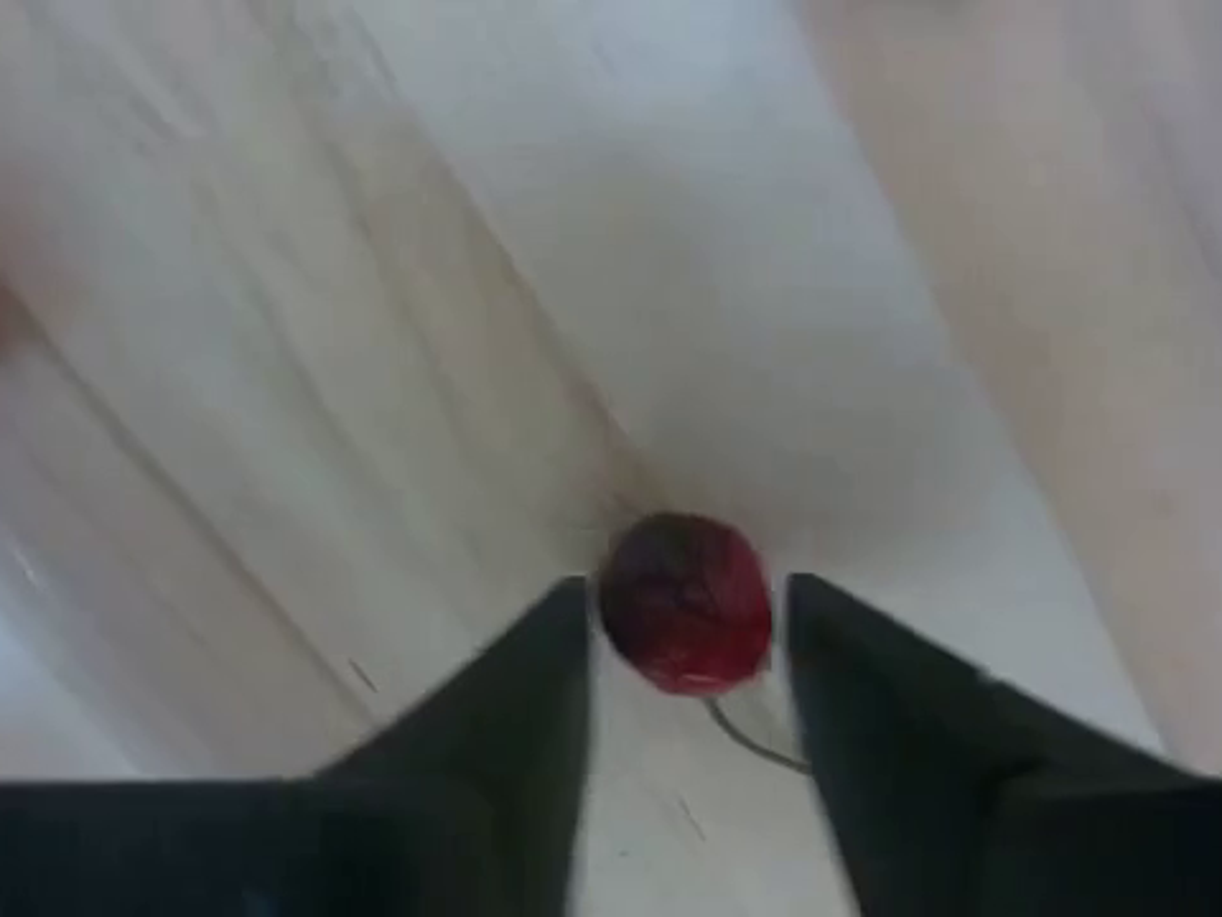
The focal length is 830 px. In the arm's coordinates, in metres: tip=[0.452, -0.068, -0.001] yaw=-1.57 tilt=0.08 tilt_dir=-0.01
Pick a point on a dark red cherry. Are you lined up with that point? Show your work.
Dark red cherry: at (683, 604)
Going straight down, the gripper lands at: (689, 601)
Offset right in the picture ~ -0.002 m
Offset up in the picture ~ 0.004 m
Picture right, in the arm's axes = (cos(yaw), sin(yaw)) = (cos(-1.57), sin(-1.57)) = (0.001, -1.000)
Picture up, in the arm's axes = (-sin(yaw), cos(yaw)) = (1.000, 0.001)
Move = offset right * picture right + offset up * picture up = -0.002 * (0.001, -1.000) + 0.004 * (1.000, 0.001) = (0.004, 0.002) m
New position = tip + move = (0.452, -0.068) + (0.004, 0.002) = (0.456, -0.066) m
Length of the move = sqrt(0.004**2 + 0.002**2) = 0.004 m
Lined up (within 0.02 m)? 0.004 < 0.02, so yes
